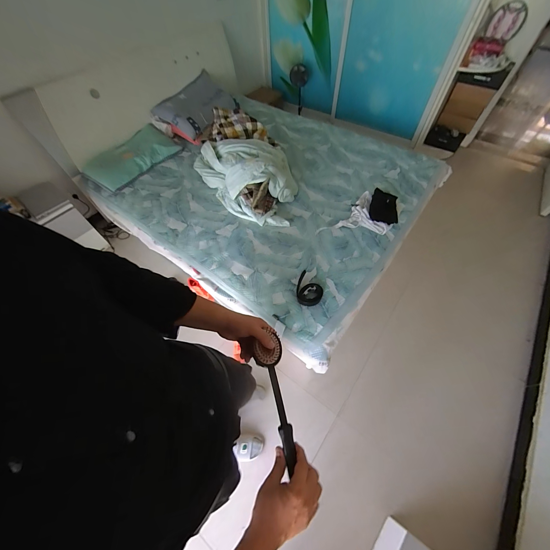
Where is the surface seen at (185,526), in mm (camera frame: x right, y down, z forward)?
(-157, 444, 426)

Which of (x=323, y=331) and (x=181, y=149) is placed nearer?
(x=323, y=331)

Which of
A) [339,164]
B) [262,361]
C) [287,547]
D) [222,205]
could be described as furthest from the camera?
[339,164]

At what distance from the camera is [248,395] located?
2.760 ft

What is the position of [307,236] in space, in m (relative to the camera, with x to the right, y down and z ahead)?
(0.196, -0.230, 1.442)

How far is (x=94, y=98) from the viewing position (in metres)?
1.636

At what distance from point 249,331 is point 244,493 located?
3.688 feet

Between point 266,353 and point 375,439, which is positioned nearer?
point 266,353

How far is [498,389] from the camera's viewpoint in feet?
4.513

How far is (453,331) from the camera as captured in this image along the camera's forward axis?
1.682 m

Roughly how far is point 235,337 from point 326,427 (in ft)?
3.468

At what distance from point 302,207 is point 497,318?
1531mm

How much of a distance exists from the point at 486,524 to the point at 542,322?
1203 mm

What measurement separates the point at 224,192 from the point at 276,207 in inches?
15.00

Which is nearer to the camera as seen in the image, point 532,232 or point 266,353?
point 266,353

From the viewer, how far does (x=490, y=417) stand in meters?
1.298

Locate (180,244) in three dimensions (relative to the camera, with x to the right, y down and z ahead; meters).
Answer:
(-0.571, -0.183, 1.454)

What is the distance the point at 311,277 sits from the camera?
1268 millimetres

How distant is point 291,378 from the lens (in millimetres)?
1447

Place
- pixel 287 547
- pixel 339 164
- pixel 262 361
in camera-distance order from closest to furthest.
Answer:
pixel 262 361, pixel 287 547, pixel 339 164

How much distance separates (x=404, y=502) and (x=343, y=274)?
3.614 ft

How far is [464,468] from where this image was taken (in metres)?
1.196

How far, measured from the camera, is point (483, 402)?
4.477 ft
